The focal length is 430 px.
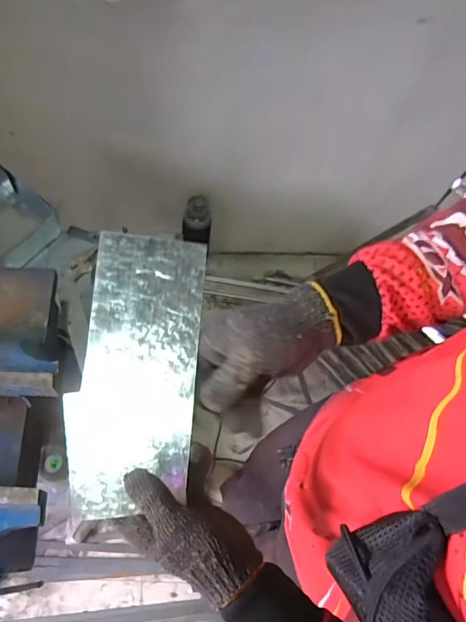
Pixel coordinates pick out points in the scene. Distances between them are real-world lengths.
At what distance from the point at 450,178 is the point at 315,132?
1.466ft

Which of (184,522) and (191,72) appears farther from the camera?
(191,72)

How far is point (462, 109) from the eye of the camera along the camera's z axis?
1.438 meters

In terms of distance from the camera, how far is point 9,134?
134.7 centimetres

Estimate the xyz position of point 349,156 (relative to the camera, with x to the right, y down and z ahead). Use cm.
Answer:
(32.1, -39.6, 155.1)

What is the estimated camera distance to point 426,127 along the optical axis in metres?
1.477

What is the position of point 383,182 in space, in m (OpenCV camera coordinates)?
(0.442, -0.335, 1.609)

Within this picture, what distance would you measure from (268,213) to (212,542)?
4.820 feet

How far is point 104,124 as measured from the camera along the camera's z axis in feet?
4.531

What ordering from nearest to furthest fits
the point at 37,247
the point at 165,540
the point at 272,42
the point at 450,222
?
the point at 165,540
the point at 450,222
the point at 37,247
the point at 272,42

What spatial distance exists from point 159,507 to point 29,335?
0.503 metres

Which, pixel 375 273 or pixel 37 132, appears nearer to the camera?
pixel 375 273

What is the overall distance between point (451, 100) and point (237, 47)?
0.575m

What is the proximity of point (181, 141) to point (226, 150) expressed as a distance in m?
0.138

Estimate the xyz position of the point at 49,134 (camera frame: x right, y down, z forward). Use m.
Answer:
(-0.543, -0.459, 1.369)

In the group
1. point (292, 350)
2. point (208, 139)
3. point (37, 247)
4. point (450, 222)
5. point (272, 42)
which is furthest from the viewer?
point (208, 139)

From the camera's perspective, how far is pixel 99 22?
1.178 metres

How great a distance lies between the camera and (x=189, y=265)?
16.85 inches

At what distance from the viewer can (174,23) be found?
1226 mm

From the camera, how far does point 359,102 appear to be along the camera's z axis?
1.418 meters

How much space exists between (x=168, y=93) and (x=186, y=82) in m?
0.052

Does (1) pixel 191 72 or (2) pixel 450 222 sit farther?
(1) pixel 191 72

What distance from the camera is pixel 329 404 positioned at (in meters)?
0.591
